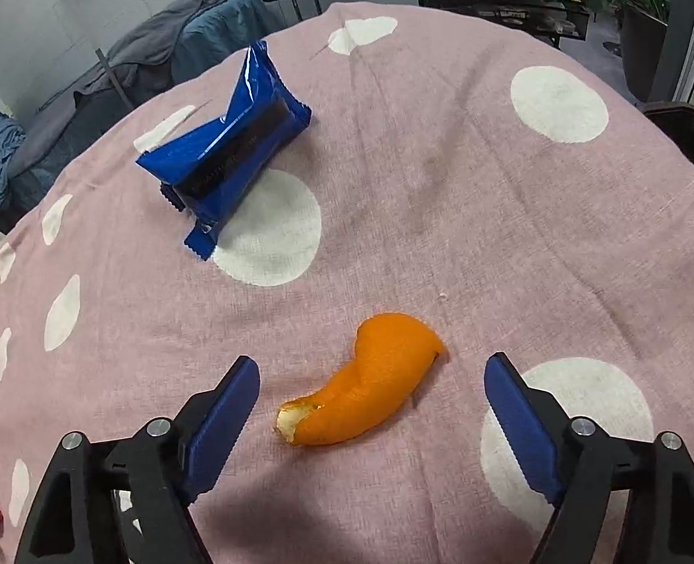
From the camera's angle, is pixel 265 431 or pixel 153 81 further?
pixel 153 81

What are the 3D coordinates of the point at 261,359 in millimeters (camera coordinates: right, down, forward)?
(-40, 36, 154)

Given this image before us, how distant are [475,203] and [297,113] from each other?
117 millimetres

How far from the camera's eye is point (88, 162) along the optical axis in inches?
12.08

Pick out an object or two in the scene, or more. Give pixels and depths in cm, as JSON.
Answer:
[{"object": "orange peel", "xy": [366, 381], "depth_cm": 12.8}, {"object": "pink cloth", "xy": [483, 206], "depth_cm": 16.4}]

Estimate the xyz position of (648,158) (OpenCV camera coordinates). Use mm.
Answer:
(162, -66, 121)

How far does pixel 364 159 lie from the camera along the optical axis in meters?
0.186

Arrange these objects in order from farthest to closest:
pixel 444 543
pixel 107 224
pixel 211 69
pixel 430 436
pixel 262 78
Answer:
pixel 211 69 > pixel 107 224 > pixel 262 78 > pixel 430 436 > pixel 444 543

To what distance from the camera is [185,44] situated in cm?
60.4

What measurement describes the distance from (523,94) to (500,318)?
0.441 feet

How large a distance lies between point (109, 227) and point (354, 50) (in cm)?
23.5

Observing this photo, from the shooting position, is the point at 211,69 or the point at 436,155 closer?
the point at 436,155

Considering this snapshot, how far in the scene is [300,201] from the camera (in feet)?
0.617

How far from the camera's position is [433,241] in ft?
0.569

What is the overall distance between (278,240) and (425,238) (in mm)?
79

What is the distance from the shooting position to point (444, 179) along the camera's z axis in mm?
174

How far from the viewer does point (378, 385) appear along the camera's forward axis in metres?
0.128

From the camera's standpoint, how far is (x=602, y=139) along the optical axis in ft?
0.449
